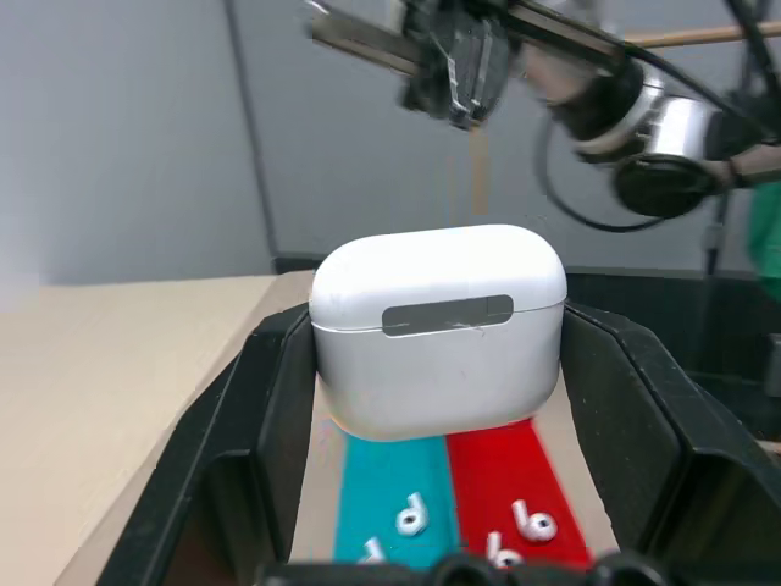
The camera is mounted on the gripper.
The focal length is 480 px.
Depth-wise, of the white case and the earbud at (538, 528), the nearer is the white case.
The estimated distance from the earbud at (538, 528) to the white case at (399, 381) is 235mm.
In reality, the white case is 47mm wide.
